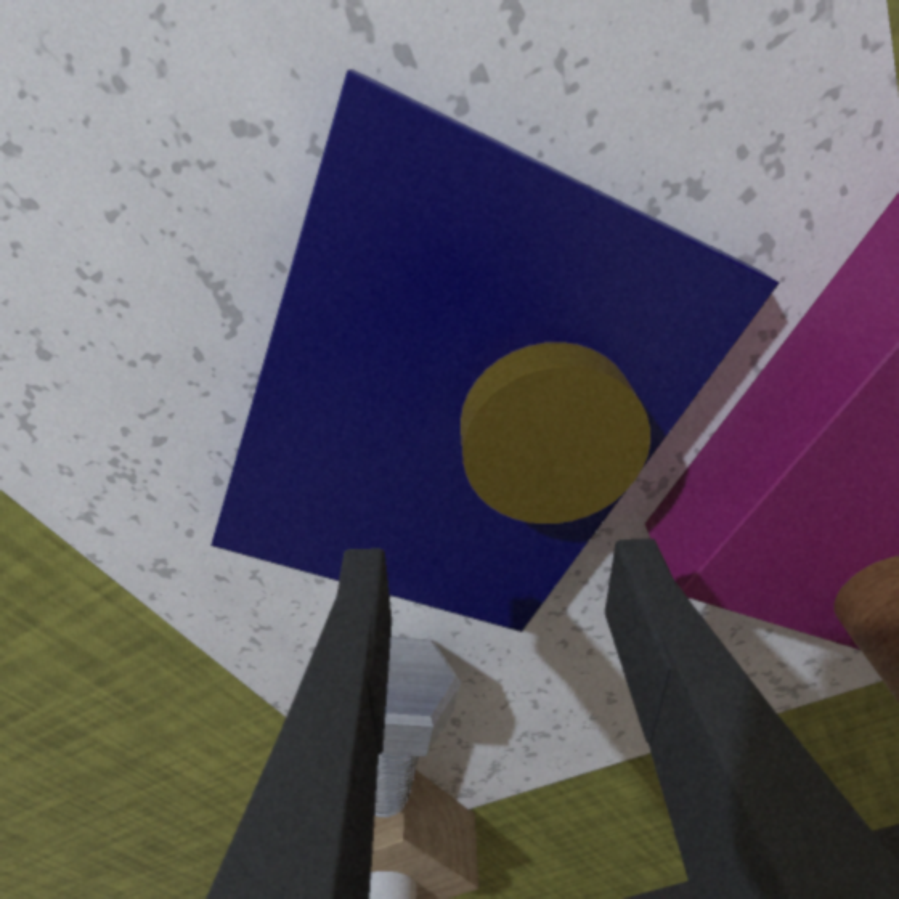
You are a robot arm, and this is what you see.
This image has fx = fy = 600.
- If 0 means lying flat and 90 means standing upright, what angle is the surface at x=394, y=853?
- 1 degree
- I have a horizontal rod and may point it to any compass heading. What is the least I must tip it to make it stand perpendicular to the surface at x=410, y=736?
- 90 degrees
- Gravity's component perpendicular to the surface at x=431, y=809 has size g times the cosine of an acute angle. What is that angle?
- 90 degrees
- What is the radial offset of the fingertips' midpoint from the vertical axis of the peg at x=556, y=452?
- 0.8 inches
